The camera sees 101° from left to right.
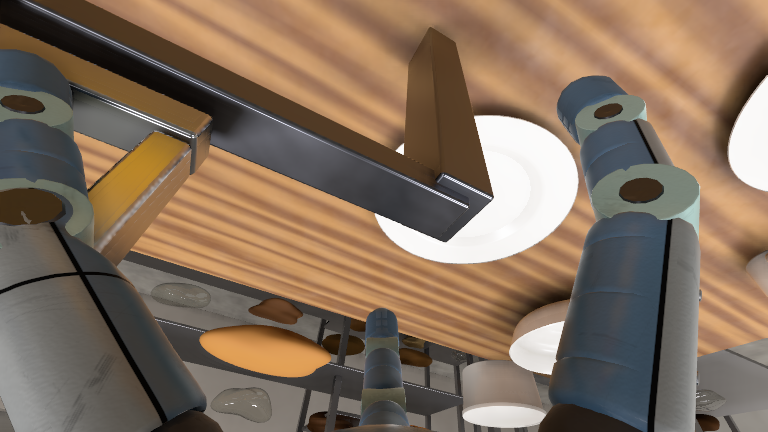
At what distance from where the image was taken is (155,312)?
2.48 meters

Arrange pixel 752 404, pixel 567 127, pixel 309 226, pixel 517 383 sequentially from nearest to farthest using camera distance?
pixel 567 127 < pixel 309 226 < pixel 517 383 < pixel 752 404

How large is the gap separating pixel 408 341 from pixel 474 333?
125.6cm

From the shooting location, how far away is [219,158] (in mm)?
423

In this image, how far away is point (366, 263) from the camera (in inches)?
22.28

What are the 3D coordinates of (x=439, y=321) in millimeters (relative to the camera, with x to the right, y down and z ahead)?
(122, 231, 699)

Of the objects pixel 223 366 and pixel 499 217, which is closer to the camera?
pixel 499 217

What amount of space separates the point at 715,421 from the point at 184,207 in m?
2.01

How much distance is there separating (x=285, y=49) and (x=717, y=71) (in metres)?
0.42

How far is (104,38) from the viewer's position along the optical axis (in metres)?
0.10

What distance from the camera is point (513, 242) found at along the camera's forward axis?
0.47 meters

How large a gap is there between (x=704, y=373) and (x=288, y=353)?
4.460ft

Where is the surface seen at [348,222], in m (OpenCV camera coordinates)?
(-0.055, 0.010, 0.493)

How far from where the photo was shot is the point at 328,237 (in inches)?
20.56

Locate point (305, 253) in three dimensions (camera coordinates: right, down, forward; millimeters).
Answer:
(-137, 66, 558)

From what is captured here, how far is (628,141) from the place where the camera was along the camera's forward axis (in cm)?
7.7

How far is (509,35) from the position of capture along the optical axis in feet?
0.97

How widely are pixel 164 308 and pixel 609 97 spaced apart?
3.12 m

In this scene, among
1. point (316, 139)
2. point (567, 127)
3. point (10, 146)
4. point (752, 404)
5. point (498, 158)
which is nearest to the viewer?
point (10, 146)

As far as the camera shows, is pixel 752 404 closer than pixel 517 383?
No

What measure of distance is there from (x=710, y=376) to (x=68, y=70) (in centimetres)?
166.9

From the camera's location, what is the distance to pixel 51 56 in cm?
9.4

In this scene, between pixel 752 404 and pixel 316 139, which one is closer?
pixel 316 139
